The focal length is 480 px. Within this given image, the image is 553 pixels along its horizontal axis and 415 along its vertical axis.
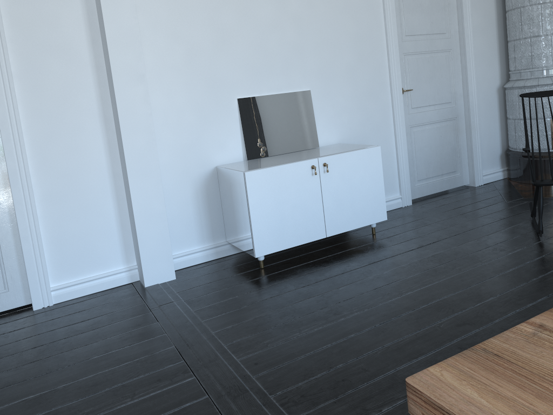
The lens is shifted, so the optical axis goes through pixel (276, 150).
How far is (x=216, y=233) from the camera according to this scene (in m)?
3.79

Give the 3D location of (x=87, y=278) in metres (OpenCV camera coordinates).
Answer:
(-1.32, 0.90, 3.34)

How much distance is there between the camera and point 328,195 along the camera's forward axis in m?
3.60

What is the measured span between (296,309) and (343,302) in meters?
0.27

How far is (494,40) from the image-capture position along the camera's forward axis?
521cm

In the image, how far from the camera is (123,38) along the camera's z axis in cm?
320

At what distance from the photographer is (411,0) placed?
470cm

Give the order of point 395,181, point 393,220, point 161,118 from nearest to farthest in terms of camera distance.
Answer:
point 161,118 → point 393,220 → point 395,181

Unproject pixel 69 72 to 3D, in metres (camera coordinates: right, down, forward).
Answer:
(-1.41, -0.53, 3.24)

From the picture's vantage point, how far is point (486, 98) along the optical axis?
5.20 m

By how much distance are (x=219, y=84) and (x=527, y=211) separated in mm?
2813

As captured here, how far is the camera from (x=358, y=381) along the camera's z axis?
2.00m

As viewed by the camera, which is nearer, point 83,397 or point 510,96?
point 83,397

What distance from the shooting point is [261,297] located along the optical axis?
2.96 metres

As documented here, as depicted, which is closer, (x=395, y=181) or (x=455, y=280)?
(x=455, y=280)

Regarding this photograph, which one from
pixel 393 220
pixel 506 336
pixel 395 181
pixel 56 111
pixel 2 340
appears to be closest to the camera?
pixel 506 336

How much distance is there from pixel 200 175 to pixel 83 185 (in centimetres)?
85

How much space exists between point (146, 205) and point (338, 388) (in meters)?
1.88

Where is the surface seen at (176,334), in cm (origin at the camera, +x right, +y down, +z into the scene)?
(-55, 101, 261)

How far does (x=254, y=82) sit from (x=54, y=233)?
6.07 ft

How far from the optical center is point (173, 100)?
141 inches

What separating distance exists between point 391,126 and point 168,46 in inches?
88.3

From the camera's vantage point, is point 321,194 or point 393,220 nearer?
point 321,194
